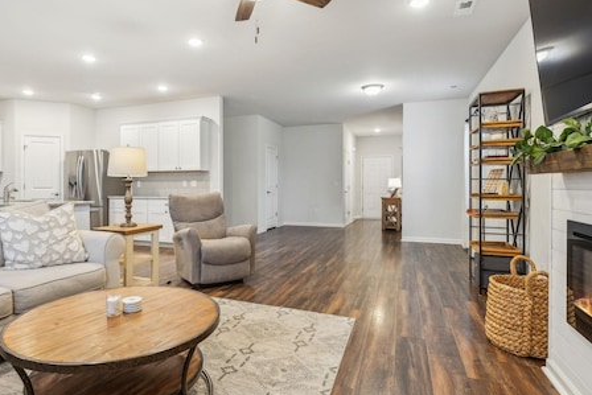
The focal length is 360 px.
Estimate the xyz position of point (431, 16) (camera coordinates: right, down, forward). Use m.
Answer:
(1.18, -1.62, 3.33)

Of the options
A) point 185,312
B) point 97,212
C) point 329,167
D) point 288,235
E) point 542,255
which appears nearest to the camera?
point 185,312

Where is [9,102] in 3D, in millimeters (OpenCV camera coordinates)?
(-4950, -1649, 5564)

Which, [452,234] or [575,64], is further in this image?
[452,234]

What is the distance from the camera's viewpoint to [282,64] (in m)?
4.43

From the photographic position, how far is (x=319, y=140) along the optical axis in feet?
29.6

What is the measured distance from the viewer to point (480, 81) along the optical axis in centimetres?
542

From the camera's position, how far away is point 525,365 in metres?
2.31

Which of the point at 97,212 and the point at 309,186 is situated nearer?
the point at 97,212

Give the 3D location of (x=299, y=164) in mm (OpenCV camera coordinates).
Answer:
(31, -853, 9162)

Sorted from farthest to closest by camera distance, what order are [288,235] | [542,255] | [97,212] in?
[288,235]
[97,212]
[542,255]

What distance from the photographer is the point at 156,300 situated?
75.1 inches

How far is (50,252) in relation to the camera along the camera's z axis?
244cm

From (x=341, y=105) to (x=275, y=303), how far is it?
15.2ft

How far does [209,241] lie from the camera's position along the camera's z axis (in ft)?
12.3

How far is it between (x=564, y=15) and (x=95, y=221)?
6.30 meters

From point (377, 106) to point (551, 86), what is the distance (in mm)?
5060

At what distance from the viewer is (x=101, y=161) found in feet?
19.2

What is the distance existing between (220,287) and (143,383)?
85.2 inches

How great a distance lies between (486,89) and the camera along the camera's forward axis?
5.11 metres

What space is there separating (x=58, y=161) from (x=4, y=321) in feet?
16.3

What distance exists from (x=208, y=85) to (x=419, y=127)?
3.85 meters

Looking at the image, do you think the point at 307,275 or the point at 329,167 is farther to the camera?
the point at 329,167
